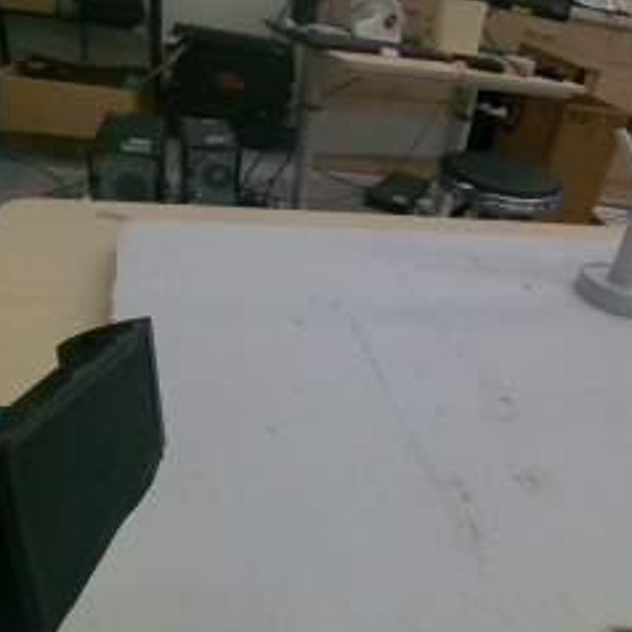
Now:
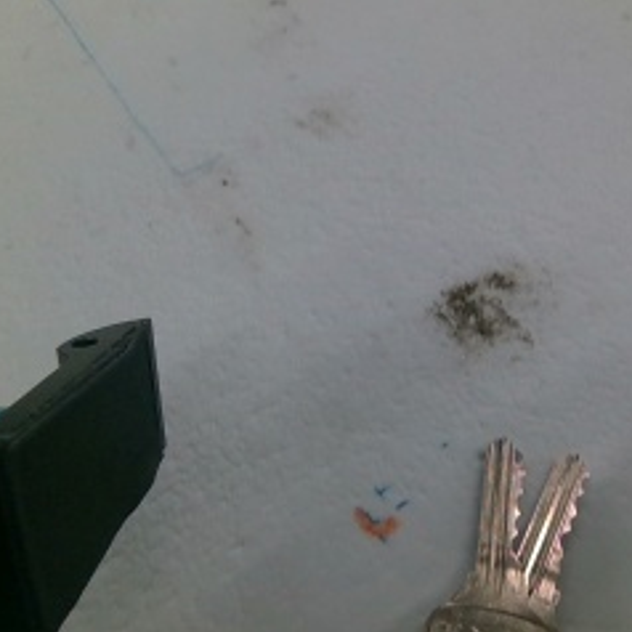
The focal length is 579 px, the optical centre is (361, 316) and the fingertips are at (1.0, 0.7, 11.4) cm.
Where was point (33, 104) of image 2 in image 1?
[349, 405]
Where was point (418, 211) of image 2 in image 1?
[593, 564]
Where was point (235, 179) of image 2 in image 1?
[472, 497]
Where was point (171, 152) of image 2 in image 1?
[431, 466]
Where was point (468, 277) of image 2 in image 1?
[628, 625]
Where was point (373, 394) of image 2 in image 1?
out of view
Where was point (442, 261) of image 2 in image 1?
[609, 605]
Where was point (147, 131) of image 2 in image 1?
[417, 447]
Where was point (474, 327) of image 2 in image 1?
out of view
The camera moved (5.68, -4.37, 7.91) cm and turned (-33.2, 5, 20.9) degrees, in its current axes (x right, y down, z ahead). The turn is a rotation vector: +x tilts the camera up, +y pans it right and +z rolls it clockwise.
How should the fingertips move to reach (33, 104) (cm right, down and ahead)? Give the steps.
In image 1: (349, 405)
Lens distortion: small
Corrected for the turn = (349, 405) rotated by (33.2, -5, -20.9) degrees = (264, 69)
Shift in x = 264 − 33 = 231 px
Pixels from centre = 264 − 361 = -97 px
Depth = (focal length × move right − pixels from centre × move ahead) / shift = (579 × 5.68 − (-97) × 7.91) / 231 = (3288.72 − (-767.27)) / 231 = 4055.99 / 231 = 17.6 cm
Right of the camera = (x − centre x) × depth / focal length = (33 − 361) × 17.6 / 579 = -10.0 cm
Down from the camera = (y − centre y) × depth / focal length = (104 − 316) × 17.6 / 579 = -6.4 cm
From the fingertips = (right, down, depth) − fingertips = (-10.0, -6.4, 17.6) − (1.0, 0.7, 11.4) = (-11.0, -7.1, 6.2) cm
If I closed now, would that point be between the fingertips? no
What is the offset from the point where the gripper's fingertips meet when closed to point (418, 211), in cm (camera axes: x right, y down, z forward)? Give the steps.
In image 1: (593, 564)
Lens distortion: small
Corrected for the turn = (593, 564) rotated by (33.2, -5, -20.9) degrees = (538, 135)
Shift in x = 538 − 418 = 120 px
Pixels from centre = 538 − 361 = 177 px
Depth = (focal length × move right − pixels from centre × move ahead) / shift = (579 × 5.68 − 177 × 7.91) / 120 = (3288.72 − 1400.07) / 120 = 1888.65 / 120 = 15.7 cm
Right of the camera = (x − centre x) × depth / focal length = (418 − 361) × 15.7 / 579 = 1.5 cm
Down from the camera = (y − centre y) × depth / focal length = (211 − 316) × 15.7 / 579 = -2.8 cm
From the fingertips = (right, down, depth) − fingertips = (1.5, -2.8, 15.7) − (1.0, 0.7, 11.4) = (0.5, -3.5, 4.3) cm
If I closed now, would that point be between the fingertips? no
